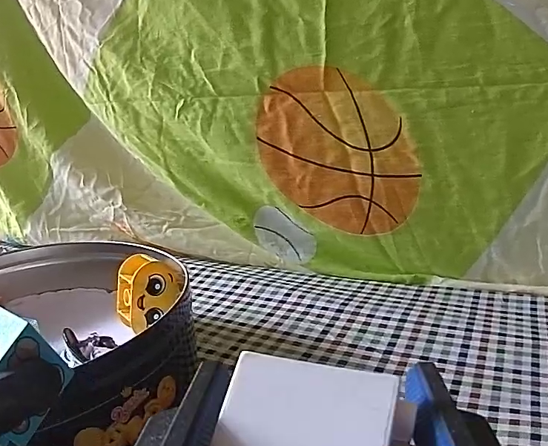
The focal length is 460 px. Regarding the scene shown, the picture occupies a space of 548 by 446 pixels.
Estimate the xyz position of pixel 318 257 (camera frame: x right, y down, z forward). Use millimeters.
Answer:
(46, 35, 470)

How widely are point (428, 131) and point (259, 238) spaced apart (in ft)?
0.70

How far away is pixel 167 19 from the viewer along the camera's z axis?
427 mm

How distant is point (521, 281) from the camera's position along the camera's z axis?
39.1 cm

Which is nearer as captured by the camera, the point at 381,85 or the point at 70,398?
the point at 70,398

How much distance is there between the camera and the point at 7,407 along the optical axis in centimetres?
11.9

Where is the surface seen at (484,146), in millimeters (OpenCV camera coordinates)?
(180, -68, 359)

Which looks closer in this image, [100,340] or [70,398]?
[70,398]

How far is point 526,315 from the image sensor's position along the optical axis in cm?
35.2

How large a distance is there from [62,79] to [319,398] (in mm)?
570

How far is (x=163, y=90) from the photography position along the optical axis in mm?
452

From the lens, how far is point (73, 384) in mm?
194

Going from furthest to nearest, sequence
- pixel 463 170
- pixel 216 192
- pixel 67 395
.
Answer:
pixel 216 192
pixel 463 170
pixel 67 395

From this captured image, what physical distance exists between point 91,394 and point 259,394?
146 mm

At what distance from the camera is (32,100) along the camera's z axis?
1.777 ft

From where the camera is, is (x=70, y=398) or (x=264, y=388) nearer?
(x=264, y=388)

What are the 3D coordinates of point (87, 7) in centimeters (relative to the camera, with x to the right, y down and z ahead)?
(-22.0, -25.1, 45.8)

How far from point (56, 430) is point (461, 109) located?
1.218 ft

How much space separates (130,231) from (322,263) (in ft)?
0.80

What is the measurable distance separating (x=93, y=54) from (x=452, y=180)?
411mm

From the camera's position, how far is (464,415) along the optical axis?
0.287 ft

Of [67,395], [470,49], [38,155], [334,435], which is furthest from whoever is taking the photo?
[38,155]

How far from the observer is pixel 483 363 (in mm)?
293
